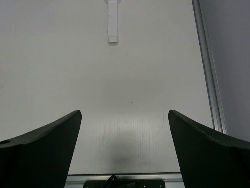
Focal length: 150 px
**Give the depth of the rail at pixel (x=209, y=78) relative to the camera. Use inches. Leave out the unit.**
18.1

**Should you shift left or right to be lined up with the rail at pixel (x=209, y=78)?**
right

